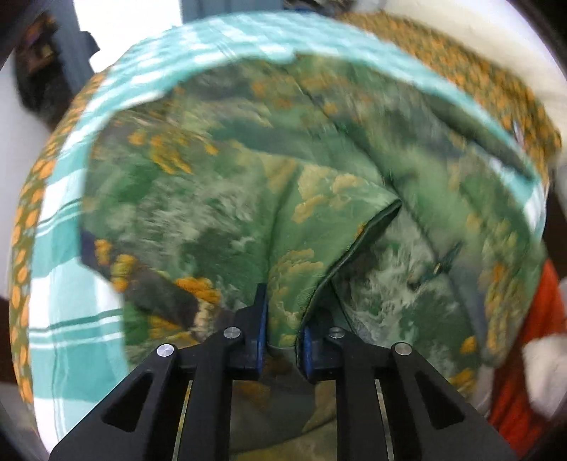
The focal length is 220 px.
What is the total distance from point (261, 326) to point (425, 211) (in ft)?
0.623

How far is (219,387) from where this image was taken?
5.1cm

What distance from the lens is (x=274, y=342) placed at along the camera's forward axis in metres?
0.086

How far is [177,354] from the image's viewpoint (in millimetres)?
65

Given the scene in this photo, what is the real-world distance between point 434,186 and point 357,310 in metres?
0.173

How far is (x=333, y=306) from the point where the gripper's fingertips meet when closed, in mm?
37

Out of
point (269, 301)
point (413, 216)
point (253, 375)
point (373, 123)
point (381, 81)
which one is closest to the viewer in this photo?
point (253, 375)

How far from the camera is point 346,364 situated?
2.37 inches

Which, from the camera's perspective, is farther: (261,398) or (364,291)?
(364,291)

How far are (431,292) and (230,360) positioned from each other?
0.151 metres

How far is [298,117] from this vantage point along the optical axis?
25.0cm

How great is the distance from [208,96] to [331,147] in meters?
0.203

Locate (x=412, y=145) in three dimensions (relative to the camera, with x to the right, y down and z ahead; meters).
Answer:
(0.165, -0.115, 0.227)

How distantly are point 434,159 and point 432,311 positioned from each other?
20.1 cm

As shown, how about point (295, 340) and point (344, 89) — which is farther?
point (344, 89)

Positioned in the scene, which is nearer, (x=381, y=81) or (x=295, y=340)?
(x=295, y=340)

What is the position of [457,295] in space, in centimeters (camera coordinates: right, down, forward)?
(14.8, 5.1, 13.6)

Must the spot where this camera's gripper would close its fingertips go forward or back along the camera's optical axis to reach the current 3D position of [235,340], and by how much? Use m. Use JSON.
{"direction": "back", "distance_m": 0.059}

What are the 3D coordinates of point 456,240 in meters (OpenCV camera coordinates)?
(0.175, 0.005, 0.170)

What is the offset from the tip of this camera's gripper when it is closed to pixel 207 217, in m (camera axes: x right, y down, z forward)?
(-0.055, -0.047, 0.022)

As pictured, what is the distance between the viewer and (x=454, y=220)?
0.181 metres

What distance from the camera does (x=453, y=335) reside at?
0.119 m

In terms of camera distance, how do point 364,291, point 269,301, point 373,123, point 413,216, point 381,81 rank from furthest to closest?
point 381,81 → point 373,123 → point 413,216 → point 364,291 → point 269,301

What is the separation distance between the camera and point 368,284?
144 millimetres

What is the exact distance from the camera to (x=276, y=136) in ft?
0.746

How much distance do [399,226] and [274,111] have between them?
0.689ft

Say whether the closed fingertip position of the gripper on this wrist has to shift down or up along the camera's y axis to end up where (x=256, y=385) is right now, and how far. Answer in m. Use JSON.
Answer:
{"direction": "down", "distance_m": 0.054}
